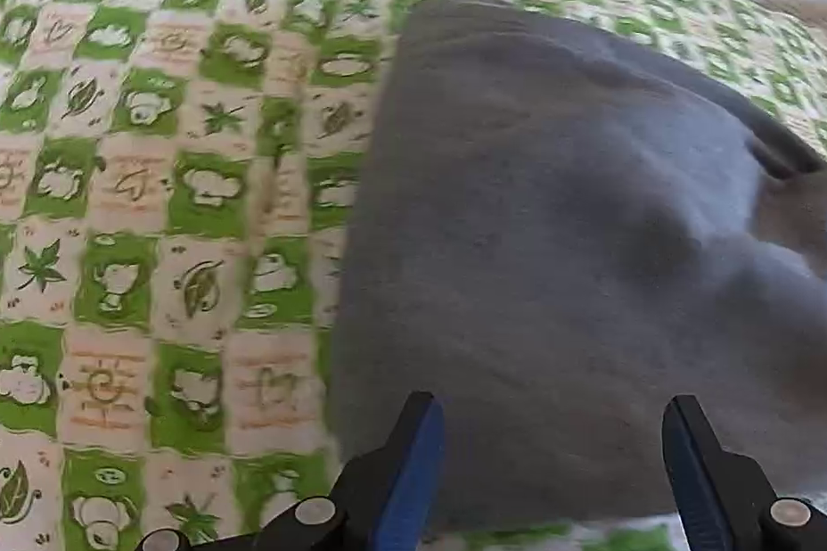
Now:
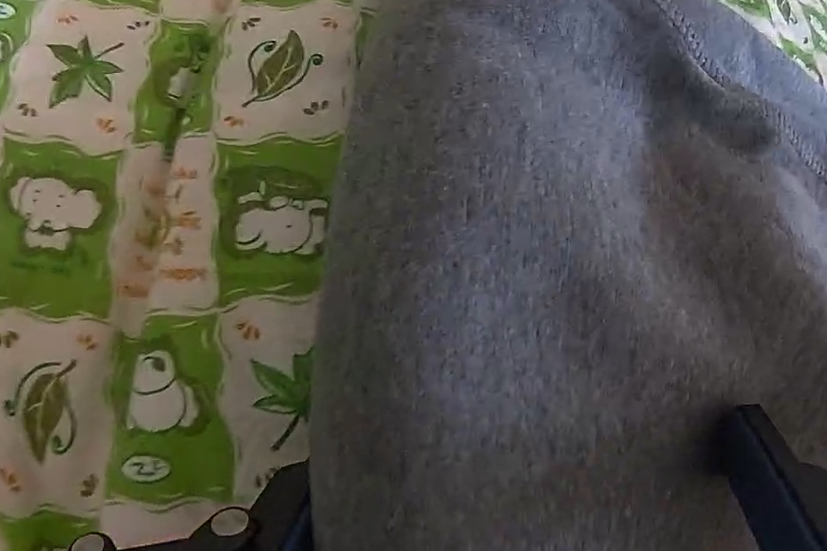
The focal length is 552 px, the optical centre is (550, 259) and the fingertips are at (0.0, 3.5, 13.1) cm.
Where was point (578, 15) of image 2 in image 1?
[496, 69]
